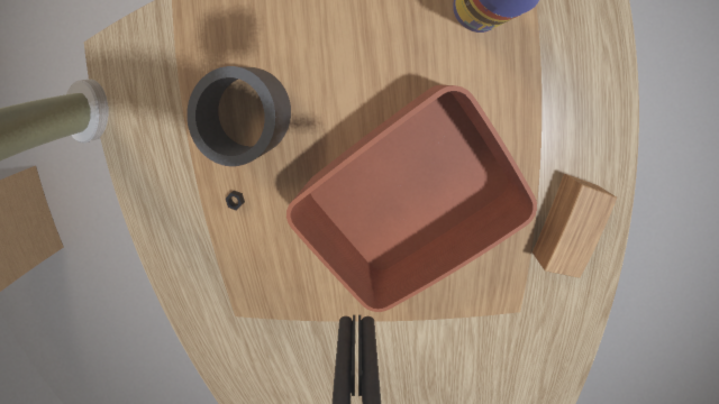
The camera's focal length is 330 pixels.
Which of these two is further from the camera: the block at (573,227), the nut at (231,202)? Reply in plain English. That would be the nut.
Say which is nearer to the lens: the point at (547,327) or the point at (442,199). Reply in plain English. The point at (442,199) is closest.
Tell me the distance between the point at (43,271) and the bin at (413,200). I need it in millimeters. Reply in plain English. Straight line: 2604 millimetres.
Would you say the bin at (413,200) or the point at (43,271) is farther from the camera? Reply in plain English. The farther one is the point at (43,271).
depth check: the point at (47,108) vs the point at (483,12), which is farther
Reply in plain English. It would be the point at (47,108).
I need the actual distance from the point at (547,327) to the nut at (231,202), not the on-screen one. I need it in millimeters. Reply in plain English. Around 453 millimetres.
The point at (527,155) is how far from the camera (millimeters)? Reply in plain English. 321 millimetres from the camera.
